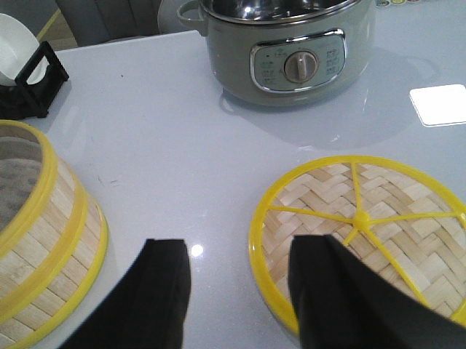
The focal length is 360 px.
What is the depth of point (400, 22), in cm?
63.9
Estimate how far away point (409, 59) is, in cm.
56.4
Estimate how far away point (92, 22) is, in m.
1.410
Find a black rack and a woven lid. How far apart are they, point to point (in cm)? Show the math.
Black rack: pixel (23, 101), depth ≈ 61.3 cm
Woven lid: pixel (395, 217), depth ≈ 34.5 cm
Gap in the image plane ≈ 53.2 cm
Depth gap = 61.3 - 34.5 = 26.8 cm
Straight-line distance = √(gap in the image plane² + depth gap²) = √(53.2² + 26.8²) = 59.6 cm
